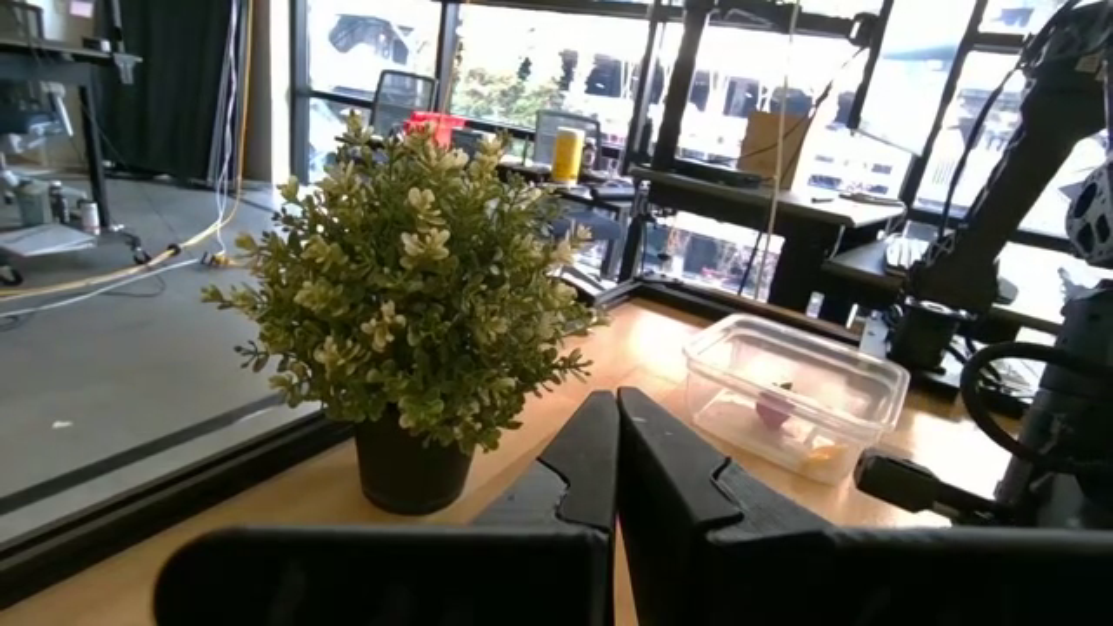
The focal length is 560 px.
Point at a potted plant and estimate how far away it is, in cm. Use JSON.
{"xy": [409, 313], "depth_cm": 24.7}
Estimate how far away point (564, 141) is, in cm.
239.1
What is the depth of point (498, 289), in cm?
26.2
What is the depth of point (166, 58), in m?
3.616
